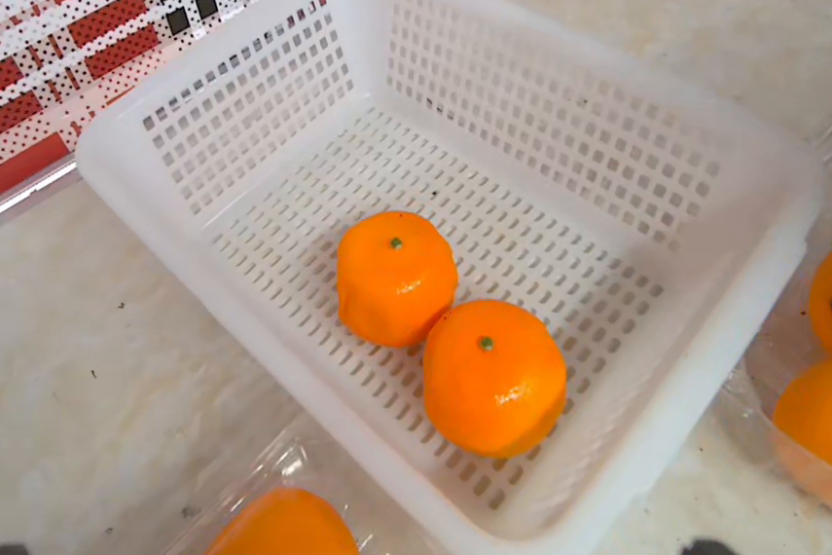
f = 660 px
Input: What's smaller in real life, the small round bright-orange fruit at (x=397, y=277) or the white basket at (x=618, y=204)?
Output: small round bright-orange fruit
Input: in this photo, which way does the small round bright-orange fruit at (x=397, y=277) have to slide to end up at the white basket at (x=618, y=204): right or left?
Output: right
